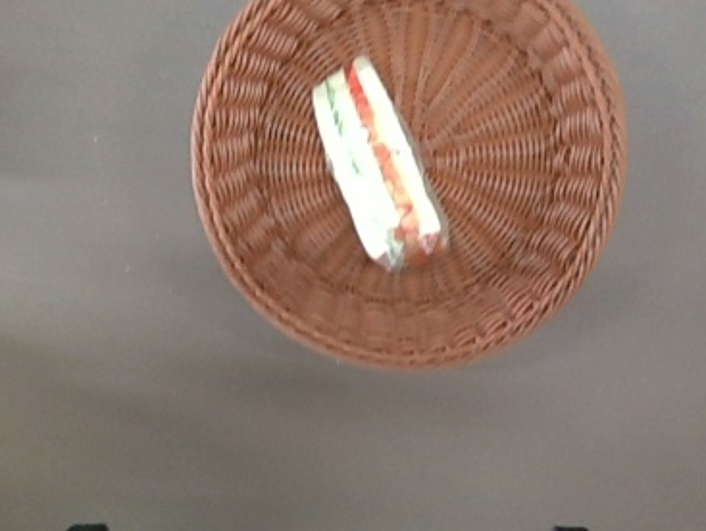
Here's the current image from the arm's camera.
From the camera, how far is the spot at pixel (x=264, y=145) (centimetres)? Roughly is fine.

55 centimetres

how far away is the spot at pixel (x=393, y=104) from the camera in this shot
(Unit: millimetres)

492 millimetres

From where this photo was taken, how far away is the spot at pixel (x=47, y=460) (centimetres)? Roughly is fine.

63 centimetres

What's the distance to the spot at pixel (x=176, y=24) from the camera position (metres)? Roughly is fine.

0.55 metres

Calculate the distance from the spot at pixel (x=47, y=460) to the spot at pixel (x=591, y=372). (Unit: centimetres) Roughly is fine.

46 centimetres

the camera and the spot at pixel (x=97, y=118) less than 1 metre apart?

yes

